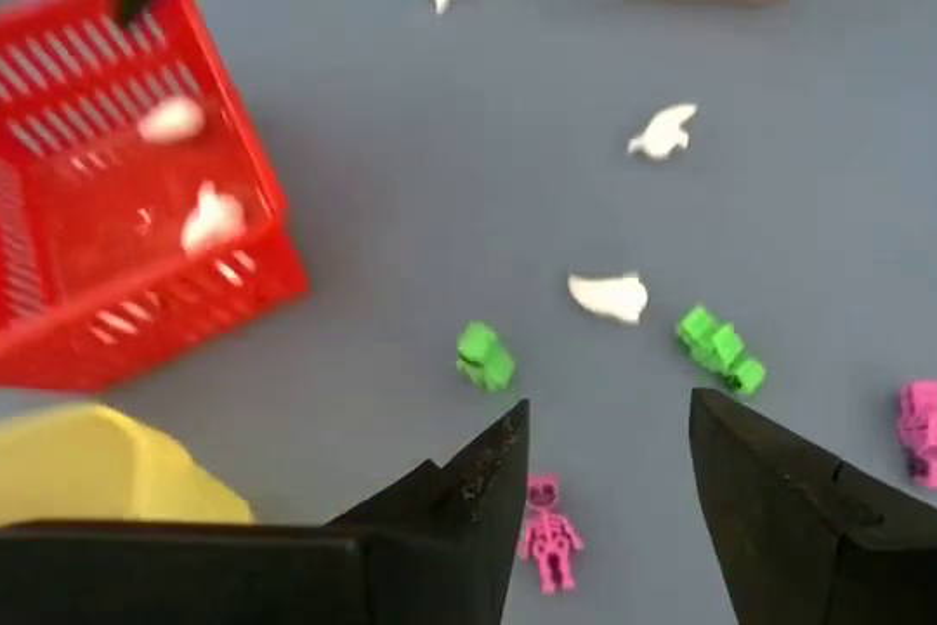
[request] the yellow bin near x=78, y=462 or the white ghost near x=665, y=136 closer to fingers
[reply] the yellow bin
[request] the red bin near x=106, y=301 or the pink skeleton near x=549, y=540 closer to fingers
[reply] the pink skeleton
